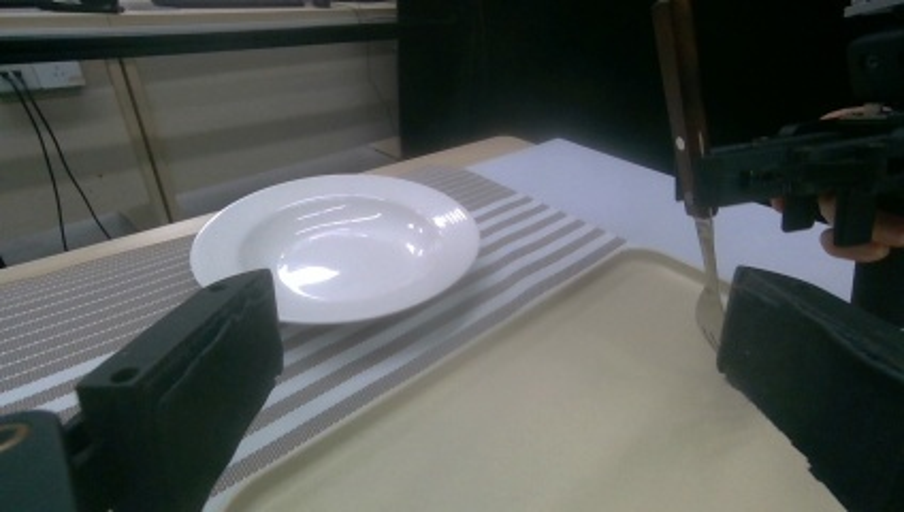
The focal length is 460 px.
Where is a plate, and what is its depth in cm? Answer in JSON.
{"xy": [365, 240], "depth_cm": 40.4}
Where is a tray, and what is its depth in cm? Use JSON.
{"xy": [583, 414], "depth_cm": 26.4}
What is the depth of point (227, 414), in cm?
7.1
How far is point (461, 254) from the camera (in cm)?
34.6
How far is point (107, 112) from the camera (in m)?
1.182
